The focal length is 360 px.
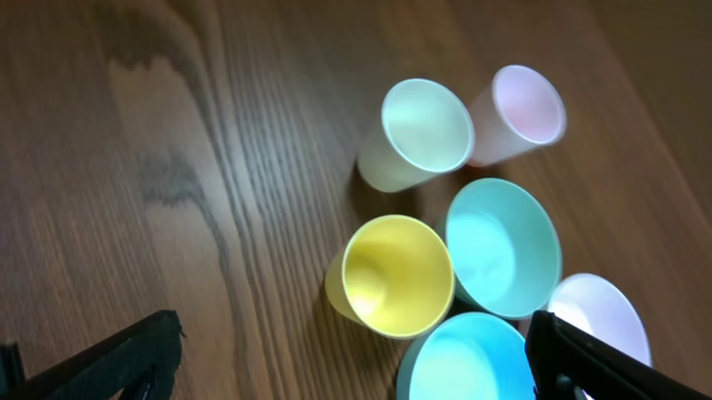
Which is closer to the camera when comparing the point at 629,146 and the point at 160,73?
the point at 160,73

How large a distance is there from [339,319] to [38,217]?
227mm

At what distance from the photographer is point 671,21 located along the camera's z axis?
637 millimetres

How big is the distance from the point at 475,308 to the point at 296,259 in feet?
0.563

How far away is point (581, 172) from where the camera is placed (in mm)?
441

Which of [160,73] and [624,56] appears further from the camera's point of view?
[624,56]

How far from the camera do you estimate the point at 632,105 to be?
0.521 meters

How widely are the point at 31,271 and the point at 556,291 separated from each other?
1.309 ft

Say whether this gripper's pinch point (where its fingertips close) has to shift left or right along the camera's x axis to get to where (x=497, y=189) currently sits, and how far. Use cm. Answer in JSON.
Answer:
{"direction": "right", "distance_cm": 13.2}

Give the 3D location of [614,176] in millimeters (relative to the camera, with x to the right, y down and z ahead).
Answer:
(331, -32, 459)

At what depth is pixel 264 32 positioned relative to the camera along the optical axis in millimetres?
349

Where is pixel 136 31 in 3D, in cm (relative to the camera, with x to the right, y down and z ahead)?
(-18.9, -14.6, 30.7)

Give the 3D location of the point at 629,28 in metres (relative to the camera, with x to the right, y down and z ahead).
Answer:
(0.443, -0.282, 0.581)

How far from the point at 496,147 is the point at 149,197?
0.966ft

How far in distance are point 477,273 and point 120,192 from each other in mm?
312

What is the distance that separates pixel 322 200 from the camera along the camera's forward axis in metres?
0.318

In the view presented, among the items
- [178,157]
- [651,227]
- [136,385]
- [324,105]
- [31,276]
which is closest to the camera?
[136,385]

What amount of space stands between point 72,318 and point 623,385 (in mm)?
294

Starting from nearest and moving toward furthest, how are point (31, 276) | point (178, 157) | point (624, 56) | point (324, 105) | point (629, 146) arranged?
point (31, 276)
point (178, 157)
point (324, 105)
point (629, 146)
point (624, 56)

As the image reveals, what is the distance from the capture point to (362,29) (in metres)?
0.391

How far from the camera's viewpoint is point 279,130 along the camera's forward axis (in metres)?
0.324

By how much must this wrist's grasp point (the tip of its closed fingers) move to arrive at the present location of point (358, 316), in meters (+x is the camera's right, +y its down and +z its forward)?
(0.002, 0.040, 0.135)

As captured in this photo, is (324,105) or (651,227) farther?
(651,227)

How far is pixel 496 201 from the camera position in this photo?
350 mm

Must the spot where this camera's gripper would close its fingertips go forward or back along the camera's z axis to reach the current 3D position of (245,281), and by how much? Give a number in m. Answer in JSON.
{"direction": "forward", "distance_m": 0.182}

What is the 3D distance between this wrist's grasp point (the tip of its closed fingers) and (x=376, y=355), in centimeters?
21.9

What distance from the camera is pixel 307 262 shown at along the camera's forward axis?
0.297 metres
